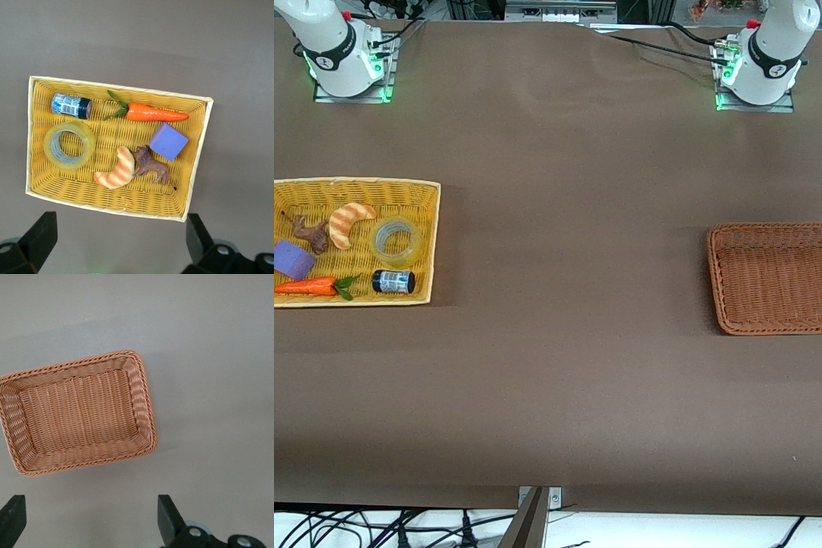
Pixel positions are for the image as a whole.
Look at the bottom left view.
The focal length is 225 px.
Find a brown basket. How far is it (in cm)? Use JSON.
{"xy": [73, 366], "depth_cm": 48.1}
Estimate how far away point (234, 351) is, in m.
0.54
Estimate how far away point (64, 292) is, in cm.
51.9
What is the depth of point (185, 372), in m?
0.55
